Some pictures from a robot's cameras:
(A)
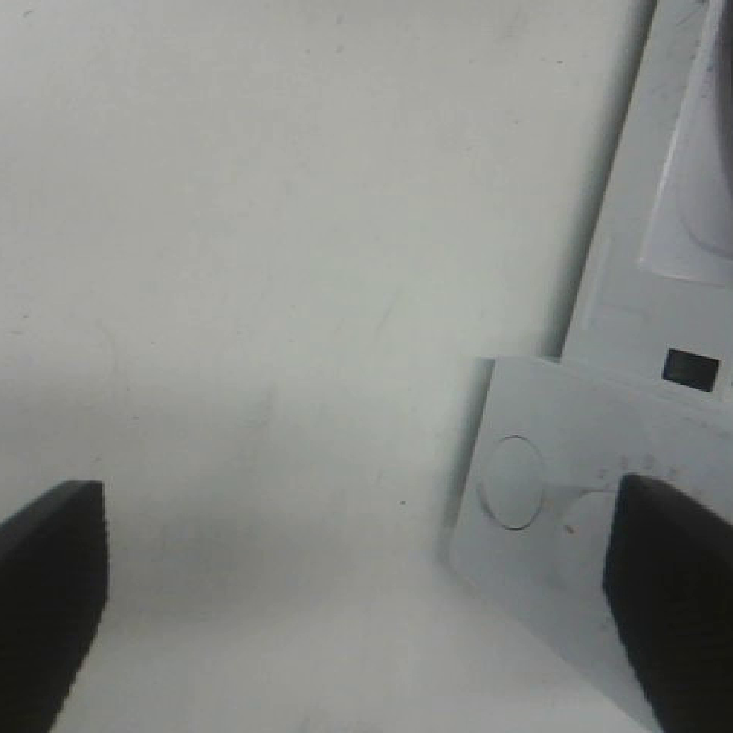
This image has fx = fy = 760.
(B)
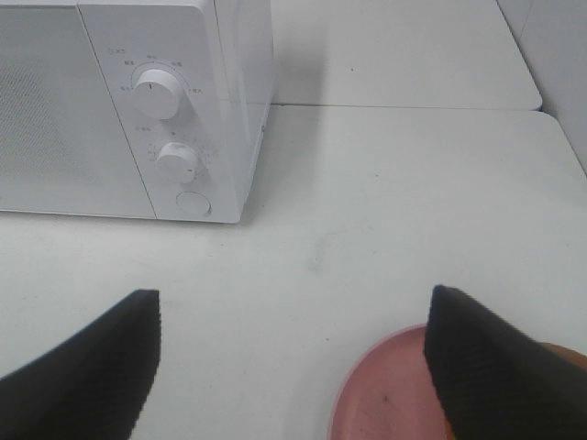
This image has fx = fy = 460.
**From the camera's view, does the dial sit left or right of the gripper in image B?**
left

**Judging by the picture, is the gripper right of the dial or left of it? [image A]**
left

